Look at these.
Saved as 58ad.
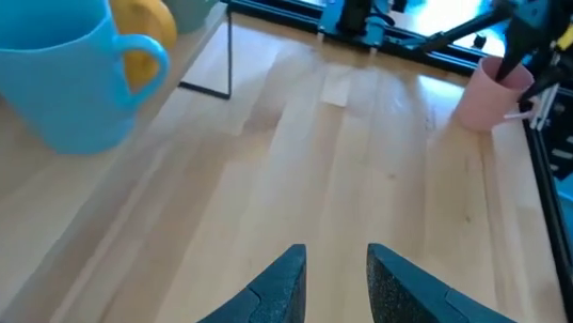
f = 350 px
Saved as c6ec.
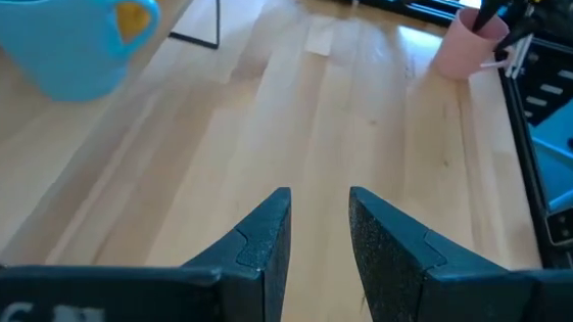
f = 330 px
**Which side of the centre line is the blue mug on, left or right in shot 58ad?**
left

